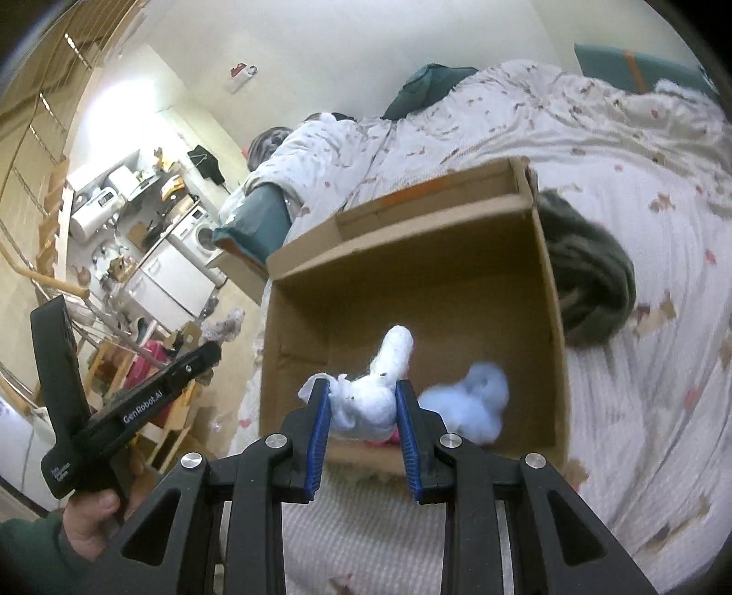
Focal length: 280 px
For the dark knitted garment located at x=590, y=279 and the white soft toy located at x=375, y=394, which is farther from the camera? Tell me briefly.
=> Farther: the dark knitted garment
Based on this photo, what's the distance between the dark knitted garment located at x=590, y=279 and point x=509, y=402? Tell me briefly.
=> Somewhere around 5.7 in.
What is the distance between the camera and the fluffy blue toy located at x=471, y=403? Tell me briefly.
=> 7.9 in.
